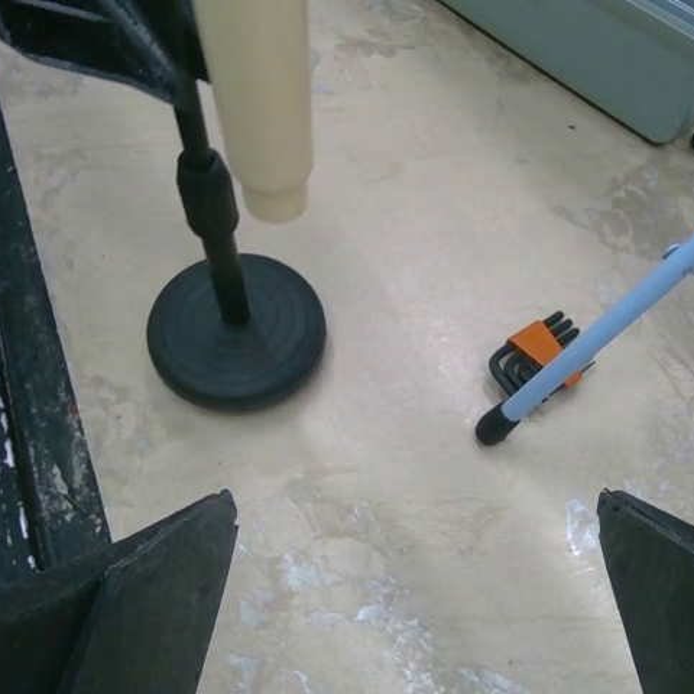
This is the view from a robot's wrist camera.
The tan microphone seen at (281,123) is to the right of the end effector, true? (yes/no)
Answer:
No
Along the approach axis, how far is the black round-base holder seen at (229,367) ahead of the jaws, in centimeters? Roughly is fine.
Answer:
19 cm
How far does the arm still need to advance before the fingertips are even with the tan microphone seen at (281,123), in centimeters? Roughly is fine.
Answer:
13 cm
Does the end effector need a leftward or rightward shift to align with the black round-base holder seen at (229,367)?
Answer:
Left
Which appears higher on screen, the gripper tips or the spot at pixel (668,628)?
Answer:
The gripper tips
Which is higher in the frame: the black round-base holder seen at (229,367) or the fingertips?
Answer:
The black round-base holder seen at (229,367)
